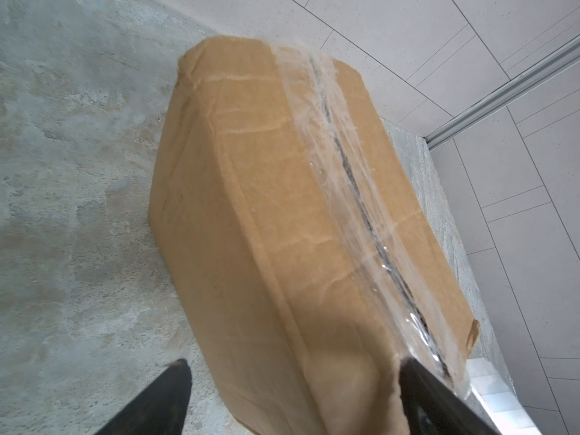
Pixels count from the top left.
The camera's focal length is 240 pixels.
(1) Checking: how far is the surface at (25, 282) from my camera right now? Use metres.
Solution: 0.162 m
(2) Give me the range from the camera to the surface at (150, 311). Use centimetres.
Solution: 19.3 cm
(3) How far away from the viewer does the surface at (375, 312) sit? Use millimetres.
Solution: 99 mm
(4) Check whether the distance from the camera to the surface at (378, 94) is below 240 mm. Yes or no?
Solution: no
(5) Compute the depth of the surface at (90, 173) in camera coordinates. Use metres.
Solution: 0.206 m
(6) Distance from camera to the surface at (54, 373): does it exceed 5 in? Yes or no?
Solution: yes
